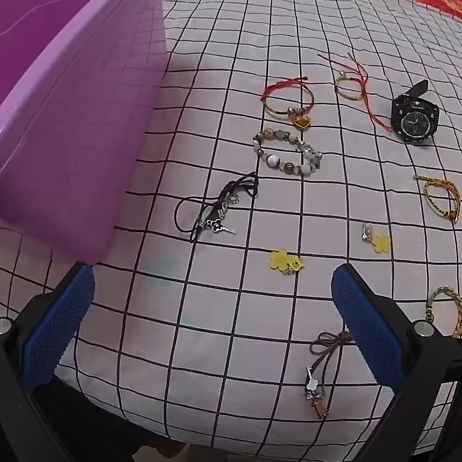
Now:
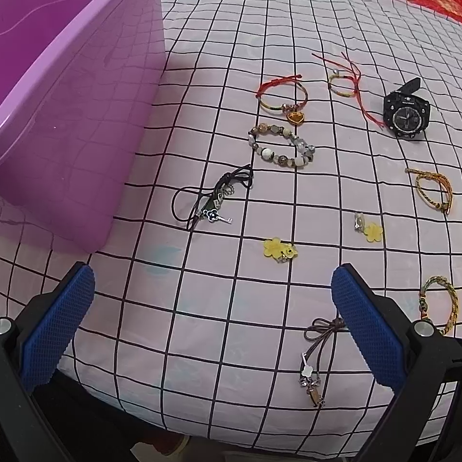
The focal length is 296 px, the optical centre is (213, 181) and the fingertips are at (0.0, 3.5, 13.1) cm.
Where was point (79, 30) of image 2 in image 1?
[73, 31]
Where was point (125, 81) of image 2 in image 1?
[125, 83]
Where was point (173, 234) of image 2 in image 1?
[176, 246]
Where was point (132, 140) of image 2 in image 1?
[133, 146]
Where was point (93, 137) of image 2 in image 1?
[93, 143]
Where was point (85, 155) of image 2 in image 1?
[85, 161]
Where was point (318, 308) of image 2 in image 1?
[325, 322]
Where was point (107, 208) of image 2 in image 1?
[108, 218]
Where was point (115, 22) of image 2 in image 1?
[114, 22]
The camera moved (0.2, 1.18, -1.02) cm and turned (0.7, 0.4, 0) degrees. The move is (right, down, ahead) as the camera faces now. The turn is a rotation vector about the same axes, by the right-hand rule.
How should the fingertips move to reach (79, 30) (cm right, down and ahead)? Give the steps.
Same point in image 1: (73, 31)
Lens distortion: too large to triangulate
Depth by eye ~ 13.9 cm
Right of the camera ~ -7.6 cm
Down from the camera ~ -8.6 cm
Offset = (right, down, depth) - fingertips = (-7.6, -8.6, 13.9) - (0.0, 3.5, 13.1) = (-7.6, -12.1, 0.8) cm
Between the fingers? no
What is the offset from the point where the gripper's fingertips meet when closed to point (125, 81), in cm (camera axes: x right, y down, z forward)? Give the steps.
Same point in image 1: (125, 83)
Lens distortion: too large to triangulate
Depth by eye ~ 25.6 cm
Right of the camera ~ -8.2 cm
Down from the camera ~ -9.3 cm
Offset = (right, down, depth) - fingertips = (-8.2, -9.3, 25.6) - (0.0, 3.5, 13.1) = (-8.2, -12.8, 12.5) cm
Between the fingers? no
